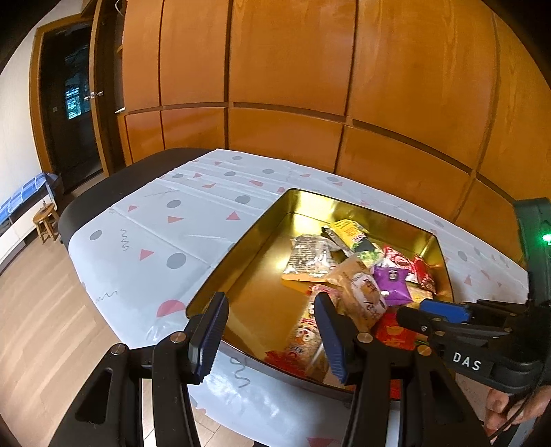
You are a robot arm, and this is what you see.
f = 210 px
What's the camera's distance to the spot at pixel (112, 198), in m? 0.419 m
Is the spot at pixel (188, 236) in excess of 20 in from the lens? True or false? false
